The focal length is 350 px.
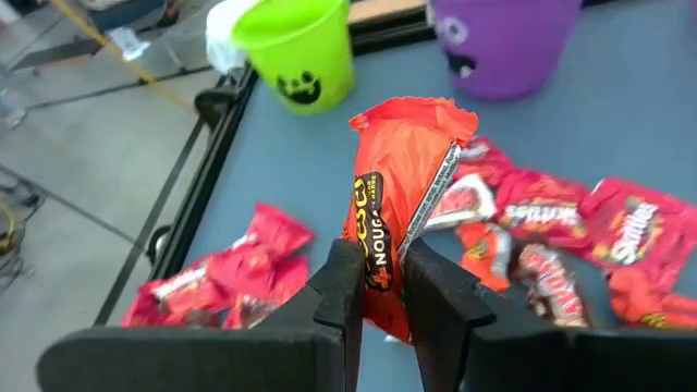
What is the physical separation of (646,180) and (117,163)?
2.556 metres

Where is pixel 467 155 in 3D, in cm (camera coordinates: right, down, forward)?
(11.2, -4.3, 34.0)

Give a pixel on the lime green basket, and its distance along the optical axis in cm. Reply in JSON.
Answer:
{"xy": [300, 49], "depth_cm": 38.7}

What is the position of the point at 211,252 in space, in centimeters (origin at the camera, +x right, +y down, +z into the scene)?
(-14.8, 5.6, 37.4)

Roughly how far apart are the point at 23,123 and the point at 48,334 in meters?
2.433

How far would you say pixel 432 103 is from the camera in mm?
99

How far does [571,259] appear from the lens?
0.879ft

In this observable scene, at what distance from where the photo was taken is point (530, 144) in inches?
13.44

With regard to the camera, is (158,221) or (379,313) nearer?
(379,313)

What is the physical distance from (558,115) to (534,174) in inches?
3.52

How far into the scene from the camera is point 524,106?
0.373 metres

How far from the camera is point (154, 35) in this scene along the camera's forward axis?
10.456 ft

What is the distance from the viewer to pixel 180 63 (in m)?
2.790

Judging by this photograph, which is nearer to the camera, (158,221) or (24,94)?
(158,221)

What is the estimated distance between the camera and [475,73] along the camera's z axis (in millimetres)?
357

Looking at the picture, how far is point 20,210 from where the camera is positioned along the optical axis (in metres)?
2.177

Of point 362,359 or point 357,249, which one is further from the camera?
point 362,359

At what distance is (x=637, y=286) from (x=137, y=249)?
1.893 meters
